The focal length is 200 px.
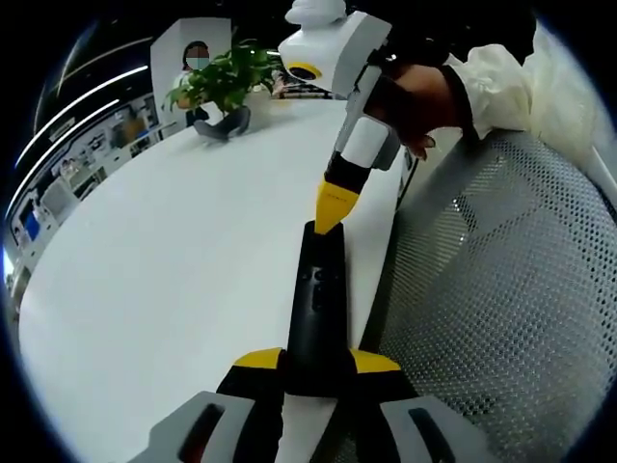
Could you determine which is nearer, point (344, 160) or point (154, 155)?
point (344, 160)

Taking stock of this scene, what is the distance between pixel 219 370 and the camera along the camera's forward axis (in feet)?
0.369

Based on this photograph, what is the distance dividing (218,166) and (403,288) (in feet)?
1.242

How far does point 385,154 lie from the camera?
12.5 cm

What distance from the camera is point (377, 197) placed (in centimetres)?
25.4

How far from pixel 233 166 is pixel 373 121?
31.1 cm

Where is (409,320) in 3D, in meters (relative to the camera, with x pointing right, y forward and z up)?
(0.068, 0.136, -0.055)

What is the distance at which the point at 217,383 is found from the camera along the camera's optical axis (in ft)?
0.348

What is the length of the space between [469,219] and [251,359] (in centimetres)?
17.5

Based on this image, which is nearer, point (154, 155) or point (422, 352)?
point (422, 352)

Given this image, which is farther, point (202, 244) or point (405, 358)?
point (202, 244)

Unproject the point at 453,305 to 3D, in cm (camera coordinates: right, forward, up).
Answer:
(9.1, 11.2, -3.9)

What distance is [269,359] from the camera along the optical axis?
8.7 cm

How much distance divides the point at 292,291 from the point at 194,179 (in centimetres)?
30.3

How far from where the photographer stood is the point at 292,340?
0.114m

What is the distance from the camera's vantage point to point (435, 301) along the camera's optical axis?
0.127m

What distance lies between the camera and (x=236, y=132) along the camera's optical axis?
19.20 inches

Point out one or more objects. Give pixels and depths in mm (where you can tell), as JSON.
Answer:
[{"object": "white worktop", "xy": [164, 250], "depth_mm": 192}, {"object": "potted green plant", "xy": [224, 77]}, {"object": "black remote control", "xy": [316, 308], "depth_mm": 124}, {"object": "pale sleeve", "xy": [501, 82]}]
